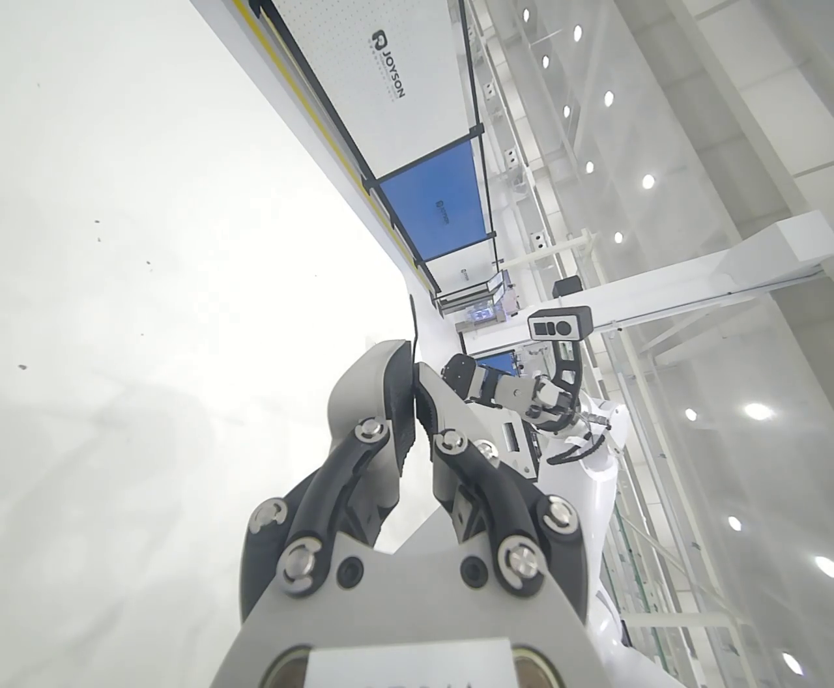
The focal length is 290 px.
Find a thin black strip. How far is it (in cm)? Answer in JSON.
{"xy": [476, 129], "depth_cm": 182.9}
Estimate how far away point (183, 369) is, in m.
0.196
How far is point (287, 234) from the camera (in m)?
0.336
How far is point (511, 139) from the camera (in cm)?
395.0
